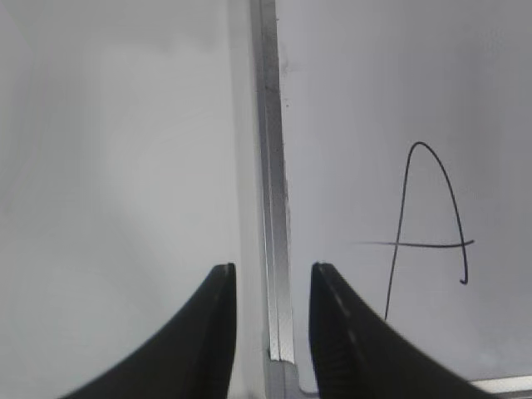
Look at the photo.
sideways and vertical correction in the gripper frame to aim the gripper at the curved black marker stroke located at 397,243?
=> The sideways and vertical offset from the gripper's axis to the curved black marker stroke located at 397,243 is 9.1 centimeters to the right and 7.1 centimeters down.
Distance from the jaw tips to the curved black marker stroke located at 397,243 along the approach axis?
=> Measured along the approach axis, the fingertips are short of the curved black marker stroke located at 397,243 by 16.0 centimeters.
